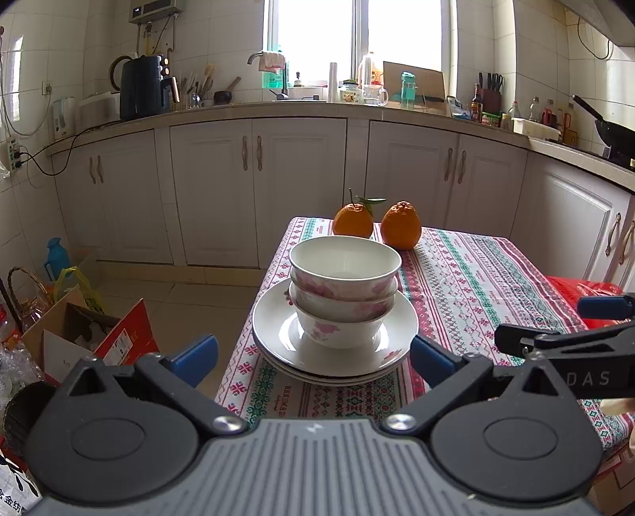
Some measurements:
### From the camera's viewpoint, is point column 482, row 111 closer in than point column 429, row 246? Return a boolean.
False

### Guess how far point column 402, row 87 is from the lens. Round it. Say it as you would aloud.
One hundred seventeen centimetres.

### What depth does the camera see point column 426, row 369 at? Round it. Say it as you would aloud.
Twelve centimetres.

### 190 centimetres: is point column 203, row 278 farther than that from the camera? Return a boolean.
False

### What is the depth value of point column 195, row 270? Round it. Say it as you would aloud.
One hundred thirty-eight centimetres.

